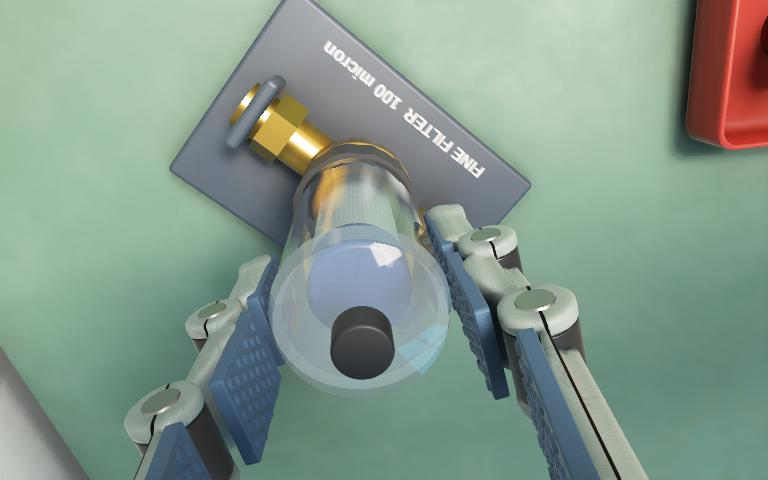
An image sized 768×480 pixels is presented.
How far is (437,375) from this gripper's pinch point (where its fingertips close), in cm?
21.5

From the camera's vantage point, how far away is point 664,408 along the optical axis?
38.7 centimetres

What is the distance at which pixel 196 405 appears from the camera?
0.370 feet

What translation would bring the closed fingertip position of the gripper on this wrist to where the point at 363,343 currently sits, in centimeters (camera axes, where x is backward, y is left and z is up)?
(3.7, -0.3, -1.0)

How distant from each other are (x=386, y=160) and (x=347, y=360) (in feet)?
0.39

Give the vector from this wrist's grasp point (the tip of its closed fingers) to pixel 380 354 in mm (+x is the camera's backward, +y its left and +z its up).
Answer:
(36, -7, -13)

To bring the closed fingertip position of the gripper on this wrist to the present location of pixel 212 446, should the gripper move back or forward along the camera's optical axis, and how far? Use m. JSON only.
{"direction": "back", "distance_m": 0.054}

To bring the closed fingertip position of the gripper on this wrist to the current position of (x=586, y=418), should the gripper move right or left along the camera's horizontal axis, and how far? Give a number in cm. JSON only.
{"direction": "right", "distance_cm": 3.7}

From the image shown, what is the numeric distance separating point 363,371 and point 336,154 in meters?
0.12

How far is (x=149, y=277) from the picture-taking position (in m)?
0.33

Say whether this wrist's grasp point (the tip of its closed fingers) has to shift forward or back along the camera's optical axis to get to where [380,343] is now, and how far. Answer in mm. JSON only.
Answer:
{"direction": "back", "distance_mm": 37}

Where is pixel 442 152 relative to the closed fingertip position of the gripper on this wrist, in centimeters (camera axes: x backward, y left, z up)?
(-13.4, -4.0, 6.4)

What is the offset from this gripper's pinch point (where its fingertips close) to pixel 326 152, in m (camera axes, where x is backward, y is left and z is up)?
(-0.079, 0.019, 0.056)

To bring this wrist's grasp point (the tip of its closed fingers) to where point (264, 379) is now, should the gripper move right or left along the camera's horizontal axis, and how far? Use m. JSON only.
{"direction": "left", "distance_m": 0.023}

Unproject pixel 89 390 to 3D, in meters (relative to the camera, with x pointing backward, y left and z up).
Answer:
(-0.354, 0.192, -0.098)

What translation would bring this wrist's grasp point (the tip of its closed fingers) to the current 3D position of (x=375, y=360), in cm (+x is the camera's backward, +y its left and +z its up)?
(3.5, -0.5, -1.4)

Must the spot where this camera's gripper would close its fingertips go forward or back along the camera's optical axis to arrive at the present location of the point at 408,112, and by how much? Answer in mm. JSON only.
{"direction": "forward", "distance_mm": 125}

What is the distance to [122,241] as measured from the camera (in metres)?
0.32

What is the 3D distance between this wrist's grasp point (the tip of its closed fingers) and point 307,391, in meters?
0.22
